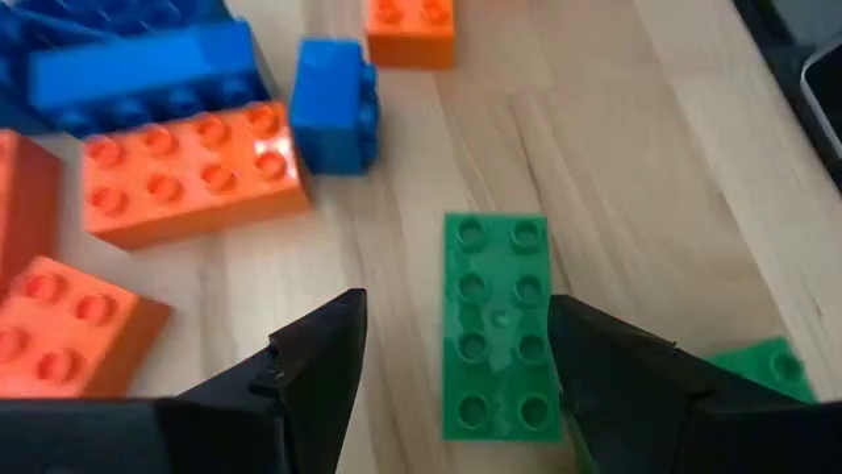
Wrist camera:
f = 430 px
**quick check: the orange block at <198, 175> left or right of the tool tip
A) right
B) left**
B

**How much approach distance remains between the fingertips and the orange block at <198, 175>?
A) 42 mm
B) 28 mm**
B

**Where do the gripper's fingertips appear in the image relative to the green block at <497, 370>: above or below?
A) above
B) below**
A

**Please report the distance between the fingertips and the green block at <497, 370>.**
18 mm

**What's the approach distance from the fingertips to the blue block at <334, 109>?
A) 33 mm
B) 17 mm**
A

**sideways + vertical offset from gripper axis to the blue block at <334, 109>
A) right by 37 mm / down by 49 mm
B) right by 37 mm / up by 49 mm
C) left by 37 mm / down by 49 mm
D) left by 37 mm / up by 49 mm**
D

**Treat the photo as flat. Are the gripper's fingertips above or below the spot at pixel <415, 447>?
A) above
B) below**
A

